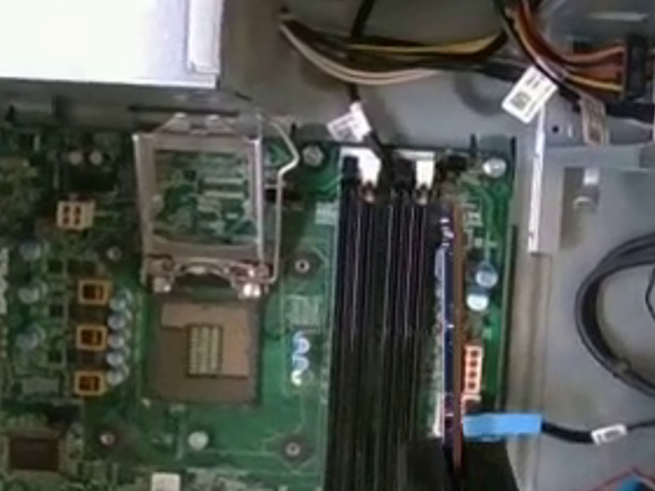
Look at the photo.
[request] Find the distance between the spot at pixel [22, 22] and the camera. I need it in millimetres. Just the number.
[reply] 225
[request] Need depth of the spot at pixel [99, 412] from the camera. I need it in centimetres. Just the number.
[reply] 38
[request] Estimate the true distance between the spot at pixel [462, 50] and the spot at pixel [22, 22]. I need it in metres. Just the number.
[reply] 0.19
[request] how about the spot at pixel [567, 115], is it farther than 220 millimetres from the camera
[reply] yes
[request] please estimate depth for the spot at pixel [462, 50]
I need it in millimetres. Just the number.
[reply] 360
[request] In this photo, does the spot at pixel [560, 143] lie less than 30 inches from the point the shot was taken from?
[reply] yes
